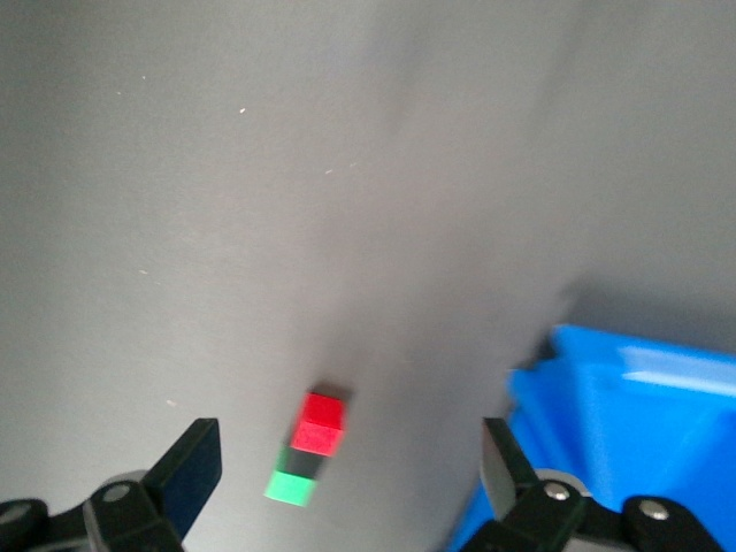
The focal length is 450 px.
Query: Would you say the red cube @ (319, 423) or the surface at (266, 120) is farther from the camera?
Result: I'd go with the red cube @ (319, 423).
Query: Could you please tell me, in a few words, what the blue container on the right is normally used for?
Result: Holding or storing things
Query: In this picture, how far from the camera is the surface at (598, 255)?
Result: 364 millimetres.
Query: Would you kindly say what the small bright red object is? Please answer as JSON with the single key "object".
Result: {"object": "cube"}
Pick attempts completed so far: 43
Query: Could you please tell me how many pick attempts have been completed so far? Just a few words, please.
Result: 43 pick attempts
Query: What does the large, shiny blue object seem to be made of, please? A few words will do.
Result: Plastic
